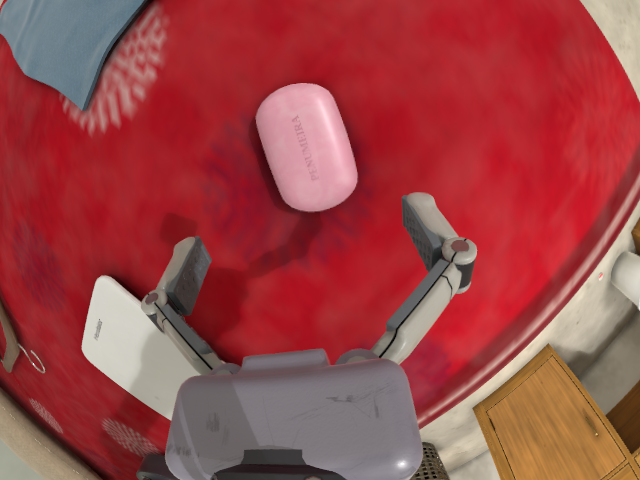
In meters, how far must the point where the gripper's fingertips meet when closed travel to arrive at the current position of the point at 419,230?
0.053

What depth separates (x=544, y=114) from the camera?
0.184m

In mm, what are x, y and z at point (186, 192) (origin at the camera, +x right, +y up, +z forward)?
(-111, 39, 222)

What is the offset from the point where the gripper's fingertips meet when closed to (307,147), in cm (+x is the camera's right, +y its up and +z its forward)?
(0.1, 5.2, 4.5)

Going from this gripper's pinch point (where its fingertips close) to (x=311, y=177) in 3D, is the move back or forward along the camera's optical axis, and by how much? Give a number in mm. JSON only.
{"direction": "forward", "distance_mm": 52}

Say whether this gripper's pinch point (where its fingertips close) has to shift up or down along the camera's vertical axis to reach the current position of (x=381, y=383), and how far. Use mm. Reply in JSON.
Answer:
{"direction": "down", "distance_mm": 33}

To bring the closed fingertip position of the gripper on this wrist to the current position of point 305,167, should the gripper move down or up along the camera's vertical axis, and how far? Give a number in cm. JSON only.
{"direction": "up", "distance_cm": 4.0}

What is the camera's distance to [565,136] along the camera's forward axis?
0.188 metres

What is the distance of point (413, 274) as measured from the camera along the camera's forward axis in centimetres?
23.6

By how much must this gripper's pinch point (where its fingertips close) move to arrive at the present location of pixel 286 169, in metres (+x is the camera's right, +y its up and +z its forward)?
(-0.012, 0.040, 0.053)

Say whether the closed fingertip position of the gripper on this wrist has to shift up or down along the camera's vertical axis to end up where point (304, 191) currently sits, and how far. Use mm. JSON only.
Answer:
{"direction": "up", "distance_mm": 26}

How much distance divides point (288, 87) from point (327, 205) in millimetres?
81

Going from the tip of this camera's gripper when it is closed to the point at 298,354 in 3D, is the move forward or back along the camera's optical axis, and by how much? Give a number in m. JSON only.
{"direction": "back", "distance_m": 0.066}

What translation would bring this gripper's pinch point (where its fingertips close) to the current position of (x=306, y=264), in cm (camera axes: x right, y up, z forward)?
(-0.2, -2.6, 11.1)

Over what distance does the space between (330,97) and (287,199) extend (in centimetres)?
7.3

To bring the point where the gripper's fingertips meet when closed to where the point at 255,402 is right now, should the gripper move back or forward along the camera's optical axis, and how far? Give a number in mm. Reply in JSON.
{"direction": "back", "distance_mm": 77}

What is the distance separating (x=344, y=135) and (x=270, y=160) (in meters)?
0.051

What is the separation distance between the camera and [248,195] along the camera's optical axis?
22.0 cm

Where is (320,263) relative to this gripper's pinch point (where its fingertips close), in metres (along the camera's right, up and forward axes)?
(0.010, -0.025, 0.110)

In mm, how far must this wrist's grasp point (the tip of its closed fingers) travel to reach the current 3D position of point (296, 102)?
87
